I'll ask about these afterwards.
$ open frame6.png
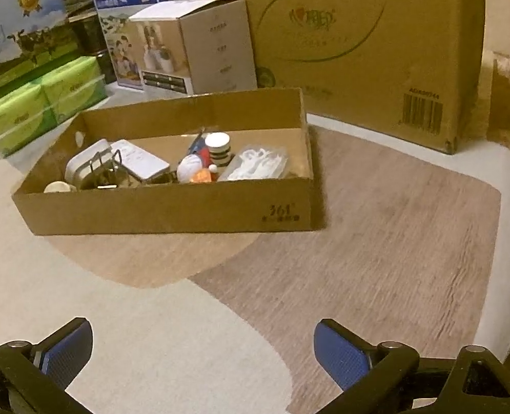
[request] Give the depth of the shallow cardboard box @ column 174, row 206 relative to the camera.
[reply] approximately 15 in
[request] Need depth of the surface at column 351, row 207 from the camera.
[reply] approximately 16 in
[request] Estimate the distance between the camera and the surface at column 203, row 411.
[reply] approximately 10 in
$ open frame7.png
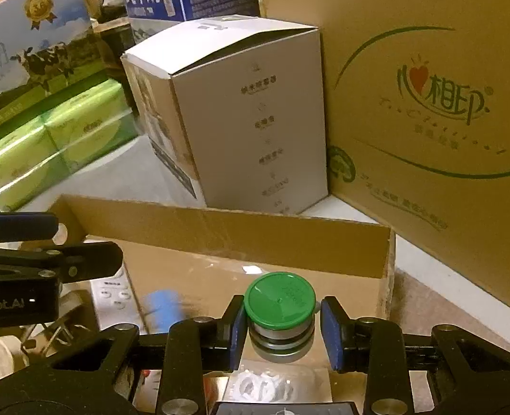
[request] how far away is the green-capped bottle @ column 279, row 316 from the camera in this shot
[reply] approximately 5 in
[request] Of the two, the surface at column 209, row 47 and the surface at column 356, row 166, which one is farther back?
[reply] the surface at column 356, row 166
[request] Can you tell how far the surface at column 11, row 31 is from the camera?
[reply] approximately 15 in
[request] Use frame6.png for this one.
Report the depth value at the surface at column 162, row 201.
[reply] approximately 15 in
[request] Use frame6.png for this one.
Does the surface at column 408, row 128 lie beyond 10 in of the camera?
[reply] yes
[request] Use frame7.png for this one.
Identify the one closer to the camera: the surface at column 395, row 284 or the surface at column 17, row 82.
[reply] the surface at column 395, row 284
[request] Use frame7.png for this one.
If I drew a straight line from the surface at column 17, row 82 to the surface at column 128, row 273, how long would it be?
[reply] approximately 15 in
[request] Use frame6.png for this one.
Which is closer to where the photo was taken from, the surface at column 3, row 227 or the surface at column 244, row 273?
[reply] the surface at column 244, row 273
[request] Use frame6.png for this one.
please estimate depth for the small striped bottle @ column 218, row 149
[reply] approximately 19 in
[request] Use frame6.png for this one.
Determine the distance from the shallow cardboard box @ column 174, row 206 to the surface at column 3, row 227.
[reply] approximately 11 in
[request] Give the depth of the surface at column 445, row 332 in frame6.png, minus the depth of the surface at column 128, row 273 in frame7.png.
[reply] -2 in
